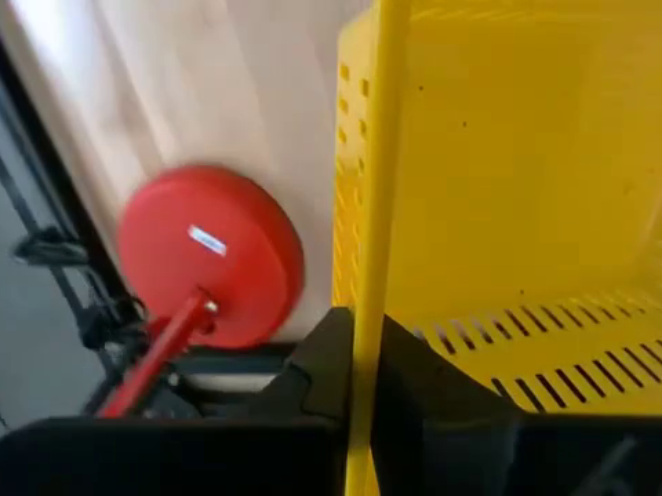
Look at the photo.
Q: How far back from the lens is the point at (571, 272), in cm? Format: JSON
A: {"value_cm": 21}
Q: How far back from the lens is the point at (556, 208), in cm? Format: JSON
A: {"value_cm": 19}
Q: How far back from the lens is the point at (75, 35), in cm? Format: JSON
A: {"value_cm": 28}
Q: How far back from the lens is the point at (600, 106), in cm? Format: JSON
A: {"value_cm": 18}
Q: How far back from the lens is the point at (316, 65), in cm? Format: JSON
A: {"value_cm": 25}
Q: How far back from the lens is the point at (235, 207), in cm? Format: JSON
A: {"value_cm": 27}
